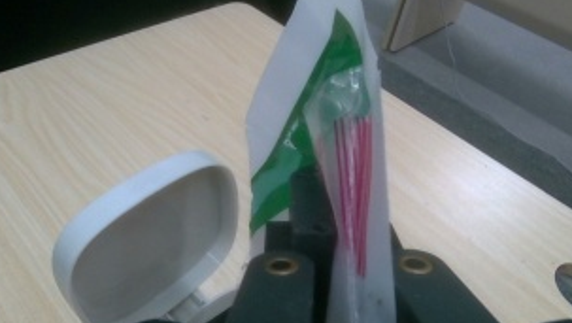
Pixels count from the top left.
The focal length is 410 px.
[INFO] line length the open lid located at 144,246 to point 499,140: 5 ft
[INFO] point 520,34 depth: 7 ft
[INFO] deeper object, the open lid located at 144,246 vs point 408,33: point 408,33
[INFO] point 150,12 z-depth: 3 ft
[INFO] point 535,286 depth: 1 ft
